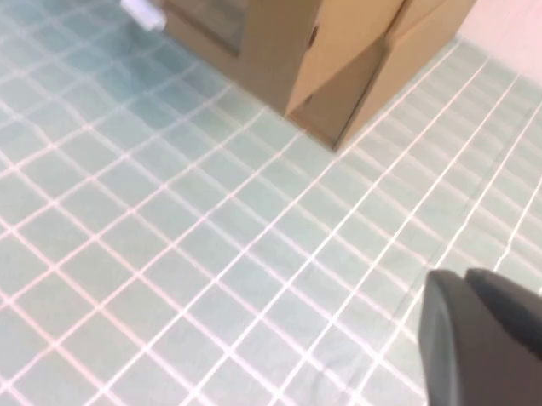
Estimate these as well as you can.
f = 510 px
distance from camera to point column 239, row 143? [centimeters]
approximately 51.1 cm
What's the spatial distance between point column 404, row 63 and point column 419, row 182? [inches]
approximately 4.9 in
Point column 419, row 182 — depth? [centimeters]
approximately 55.1 cm
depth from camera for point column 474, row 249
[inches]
approximately 20.3 in
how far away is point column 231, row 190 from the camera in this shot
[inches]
approximately 18.6 in
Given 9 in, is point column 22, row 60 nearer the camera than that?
no
